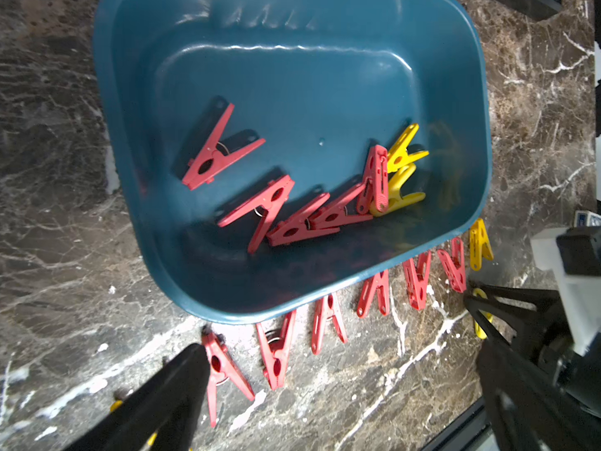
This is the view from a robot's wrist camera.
With 3 inches more along my pointing direction, would I still be short of the single storage box at x=294, y=62?
1) Yes
2) No
1

right shift needed to reach the single storage box at x=294, y=62?
1) Yes
2) No
2

